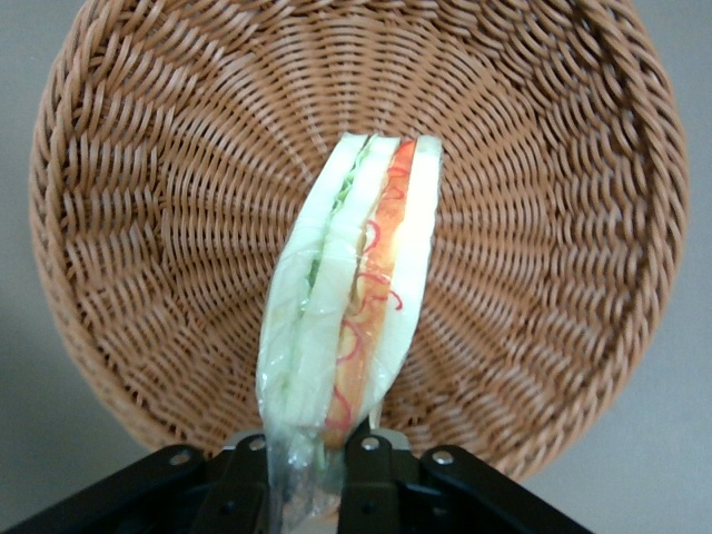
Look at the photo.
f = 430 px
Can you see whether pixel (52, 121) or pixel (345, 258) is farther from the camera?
The farther one is pixel (52, 121).
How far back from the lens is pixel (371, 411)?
It's roughly 13.2 centimeters from the lens.
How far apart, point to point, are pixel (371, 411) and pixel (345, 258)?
Roughly 5.0 centimeters.
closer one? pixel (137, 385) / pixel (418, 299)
Pixel (418, 299) is in front.
